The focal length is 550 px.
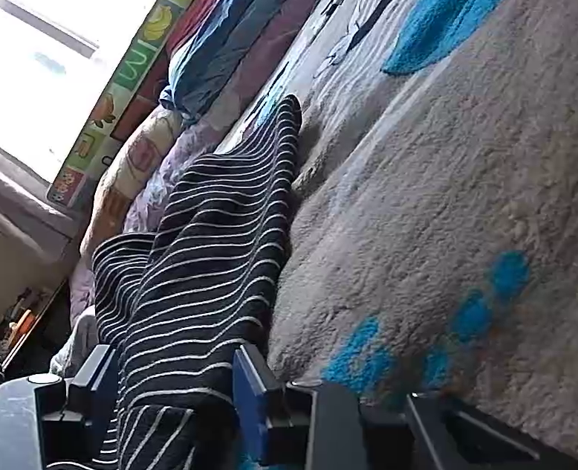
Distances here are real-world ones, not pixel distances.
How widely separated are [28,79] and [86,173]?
16.99 inches

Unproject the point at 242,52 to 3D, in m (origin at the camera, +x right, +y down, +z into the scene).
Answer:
(-0.098, -0.422, 1.236)

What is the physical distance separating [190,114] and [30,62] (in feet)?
2.946

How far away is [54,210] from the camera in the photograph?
72.45 inches

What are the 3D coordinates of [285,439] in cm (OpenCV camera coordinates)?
(0.0, 3.5, 9.0)

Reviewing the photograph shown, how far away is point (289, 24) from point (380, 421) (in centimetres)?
119.3

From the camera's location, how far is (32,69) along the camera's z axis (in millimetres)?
1790

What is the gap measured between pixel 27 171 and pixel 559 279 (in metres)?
2.074

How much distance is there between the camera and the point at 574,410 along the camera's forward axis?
0.268ft

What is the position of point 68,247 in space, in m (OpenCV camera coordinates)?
(-0.798, 0.046, 1.903)

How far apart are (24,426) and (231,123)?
47.46 inches

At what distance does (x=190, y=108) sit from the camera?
51.45 inches

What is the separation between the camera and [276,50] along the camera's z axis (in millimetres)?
1189

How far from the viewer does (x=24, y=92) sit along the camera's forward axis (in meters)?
1.824

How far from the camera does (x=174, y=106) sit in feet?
4.480

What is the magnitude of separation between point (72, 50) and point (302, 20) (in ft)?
3.335

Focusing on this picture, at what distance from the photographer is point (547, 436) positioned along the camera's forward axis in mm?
83

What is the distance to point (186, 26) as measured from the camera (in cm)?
155.3
